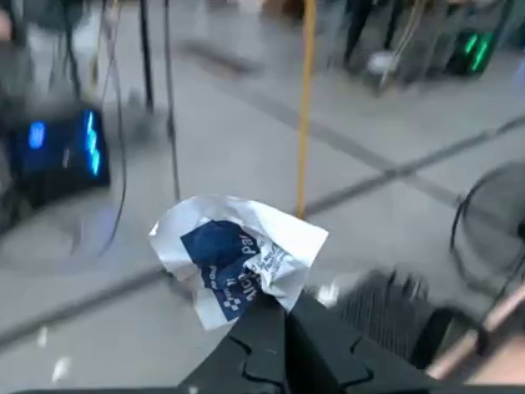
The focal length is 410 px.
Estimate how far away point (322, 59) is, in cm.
444.3
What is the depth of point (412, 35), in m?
3.680
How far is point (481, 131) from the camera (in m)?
3.051
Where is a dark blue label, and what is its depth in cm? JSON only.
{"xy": [218, 245], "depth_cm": 10.8}
